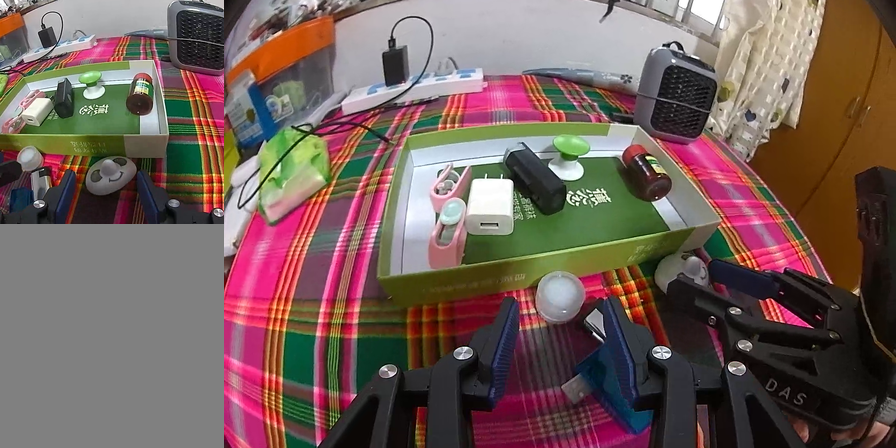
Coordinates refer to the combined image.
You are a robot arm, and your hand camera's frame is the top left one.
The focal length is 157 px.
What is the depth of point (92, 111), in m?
0.205
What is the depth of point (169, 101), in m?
0.196
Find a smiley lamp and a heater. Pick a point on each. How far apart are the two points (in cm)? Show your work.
Smiley lamp: at (111, 175), depth ≈ 12.0 cm
Heater: at (199, 37), depth ≈ 18.2 cm
Offset across the image ≈ 23.8 cm
Depth offset = 18.2 − 12.0 = 6.2 cm
Total distance = √(offset across the image² + depth offset²) = √(23.8² + 6.2²) = 24.6 cm
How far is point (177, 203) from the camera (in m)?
0.075
